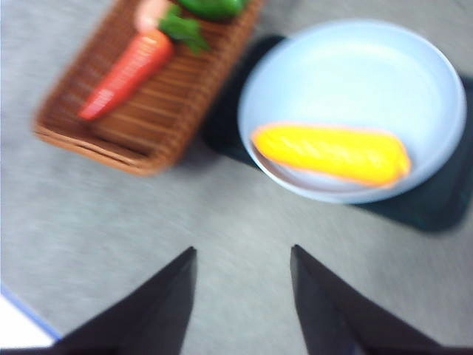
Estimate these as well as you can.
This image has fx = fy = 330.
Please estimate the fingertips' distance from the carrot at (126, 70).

approx 0.338 metres

